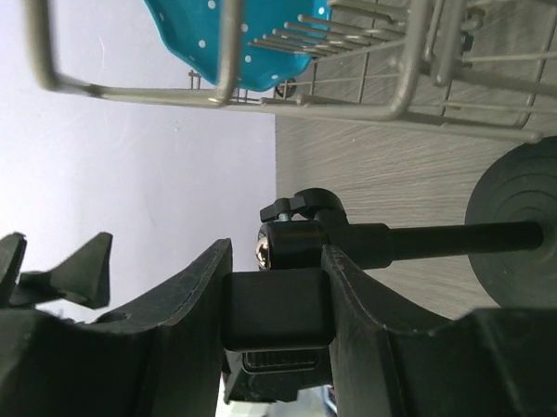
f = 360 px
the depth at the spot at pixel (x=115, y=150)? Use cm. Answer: About 65.6cm.
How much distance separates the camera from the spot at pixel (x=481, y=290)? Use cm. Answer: I'd estimate 25.8cm.
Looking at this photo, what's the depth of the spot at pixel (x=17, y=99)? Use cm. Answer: Maybe 60.3cm.
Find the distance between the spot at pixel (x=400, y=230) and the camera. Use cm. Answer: I'd estimate 17.1cm.
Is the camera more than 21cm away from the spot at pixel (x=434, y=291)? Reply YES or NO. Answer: YES
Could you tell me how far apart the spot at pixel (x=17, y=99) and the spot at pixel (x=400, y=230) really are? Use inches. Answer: Roughly 26.8in in a straight line.
